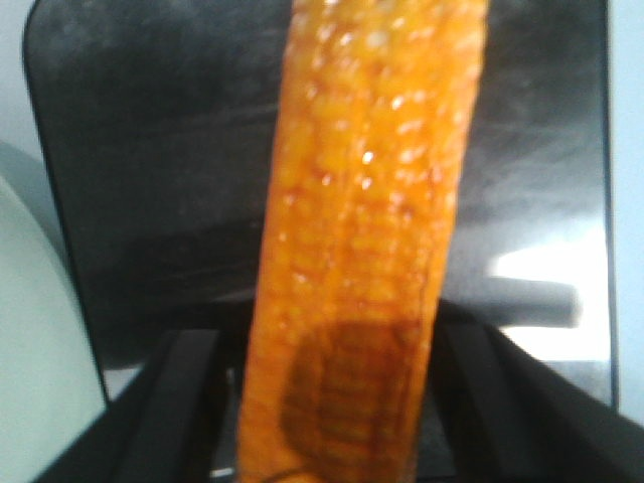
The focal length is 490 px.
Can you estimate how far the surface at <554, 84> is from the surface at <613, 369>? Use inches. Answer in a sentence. Taking depth into account, the surface at <613, 369> and the surface at <554, 84> are 2.9 inches apart.
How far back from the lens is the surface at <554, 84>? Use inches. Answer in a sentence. The surface at <554, 84> lies at roughly 4.6 inches from the camera.
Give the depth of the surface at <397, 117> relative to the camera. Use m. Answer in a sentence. Along the camera's viewing axis, the surface at <397, 117> is 0.088 meters out.
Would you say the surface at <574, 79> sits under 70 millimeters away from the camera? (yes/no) no
